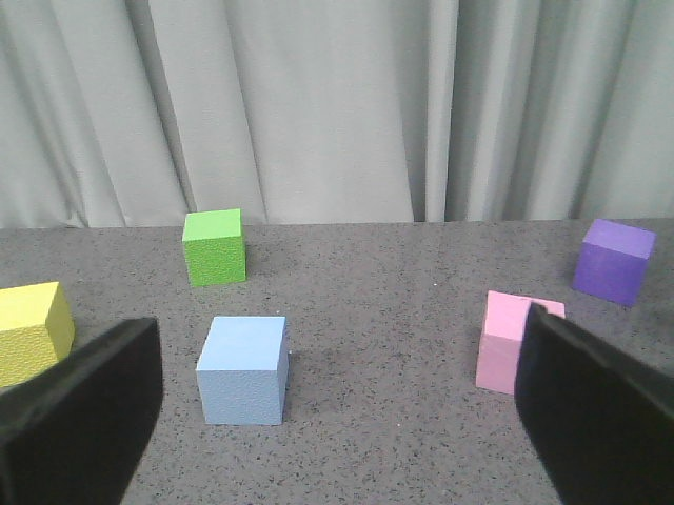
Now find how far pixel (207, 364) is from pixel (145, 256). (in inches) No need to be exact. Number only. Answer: 11
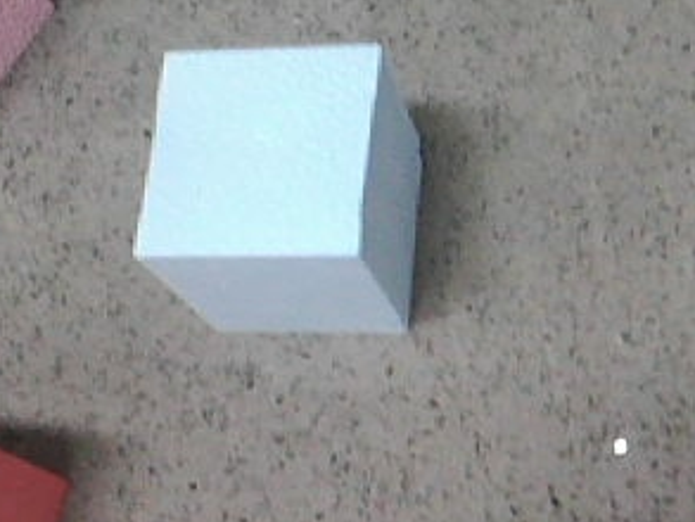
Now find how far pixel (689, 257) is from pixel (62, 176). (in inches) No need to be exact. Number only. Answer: 8
